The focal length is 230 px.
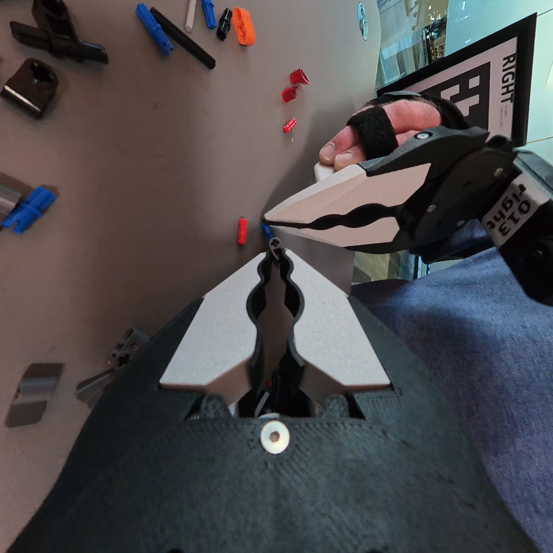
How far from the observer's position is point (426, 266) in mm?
3124

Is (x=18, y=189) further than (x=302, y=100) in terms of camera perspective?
No

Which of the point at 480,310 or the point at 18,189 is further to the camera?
the point at 480,310

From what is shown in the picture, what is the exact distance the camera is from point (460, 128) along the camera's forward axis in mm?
159

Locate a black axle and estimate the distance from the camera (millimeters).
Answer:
[183, 38], 106 millimeters

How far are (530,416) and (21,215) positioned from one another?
0.30 metres

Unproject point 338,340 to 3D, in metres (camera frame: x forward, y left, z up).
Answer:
(0.076, -0.020, -0.021)

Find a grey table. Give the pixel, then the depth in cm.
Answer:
(125, 167), 9.4 cm

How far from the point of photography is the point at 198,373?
0.07m

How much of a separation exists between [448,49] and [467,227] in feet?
9.77

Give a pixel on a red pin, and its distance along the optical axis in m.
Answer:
(242, 230), 0.139 m

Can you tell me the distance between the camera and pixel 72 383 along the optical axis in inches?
3.28

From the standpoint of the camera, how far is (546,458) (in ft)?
0.52

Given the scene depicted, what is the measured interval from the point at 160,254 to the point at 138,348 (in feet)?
0.13

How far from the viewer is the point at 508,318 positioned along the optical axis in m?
0.21

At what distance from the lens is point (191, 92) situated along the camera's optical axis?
0.12m

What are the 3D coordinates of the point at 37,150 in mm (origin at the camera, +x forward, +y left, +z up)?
(75, 77, 41)

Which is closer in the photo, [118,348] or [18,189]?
[18,189]

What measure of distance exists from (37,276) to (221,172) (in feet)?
0.31

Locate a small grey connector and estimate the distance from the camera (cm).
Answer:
(275, 244), 14.6 cm

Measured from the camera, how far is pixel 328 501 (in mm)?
41
